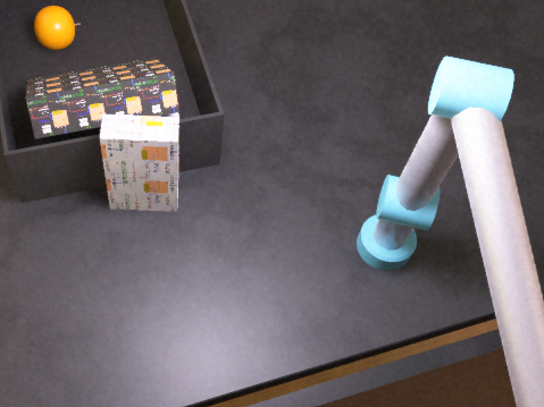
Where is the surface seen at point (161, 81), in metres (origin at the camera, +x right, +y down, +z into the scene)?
(-0.151, -0.168, 0.982)

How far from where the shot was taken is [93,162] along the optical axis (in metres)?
0.990

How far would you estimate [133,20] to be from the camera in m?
1.225

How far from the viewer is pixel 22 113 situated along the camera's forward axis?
109.7 centimetres

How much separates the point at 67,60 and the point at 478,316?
2.432 feet

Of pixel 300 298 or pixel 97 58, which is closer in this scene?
pixel 300 298

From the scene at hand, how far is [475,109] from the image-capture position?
72.8cm

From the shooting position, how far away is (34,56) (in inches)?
45.71

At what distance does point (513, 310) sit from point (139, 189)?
1.666 ft

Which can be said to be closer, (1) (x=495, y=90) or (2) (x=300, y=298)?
(1) (x=495, y=90)

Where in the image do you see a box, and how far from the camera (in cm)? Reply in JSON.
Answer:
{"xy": [100, 95], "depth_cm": 96.2}

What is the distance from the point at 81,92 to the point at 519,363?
2.042 ft

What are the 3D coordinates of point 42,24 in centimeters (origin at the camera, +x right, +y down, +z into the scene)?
(-36.3, -28.5, 111.8)

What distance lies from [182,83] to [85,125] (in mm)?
241

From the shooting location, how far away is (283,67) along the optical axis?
47.58 inches

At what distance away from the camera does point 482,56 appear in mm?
1268

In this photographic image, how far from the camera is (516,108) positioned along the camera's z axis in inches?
47.81
